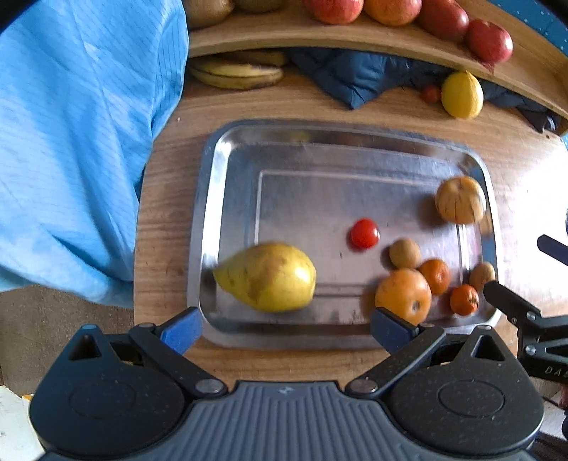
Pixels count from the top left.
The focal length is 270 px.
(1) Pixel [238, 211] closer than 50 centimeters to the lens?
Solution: yes
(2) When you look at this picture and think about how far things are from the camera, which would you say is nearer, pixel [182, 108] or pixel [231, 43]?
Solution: Pixel [231, 43], I think.
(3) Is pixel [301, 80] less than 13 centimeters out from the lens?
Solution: no
